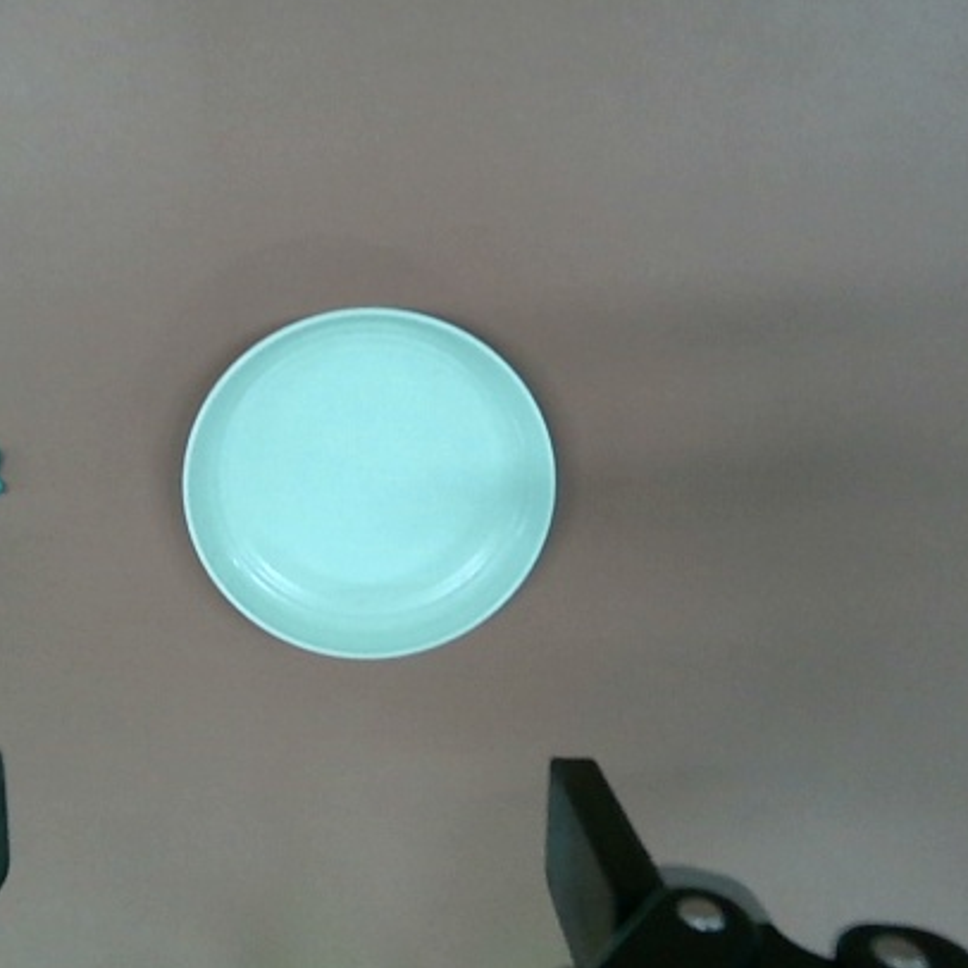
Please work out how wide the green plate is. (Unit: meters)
0.199
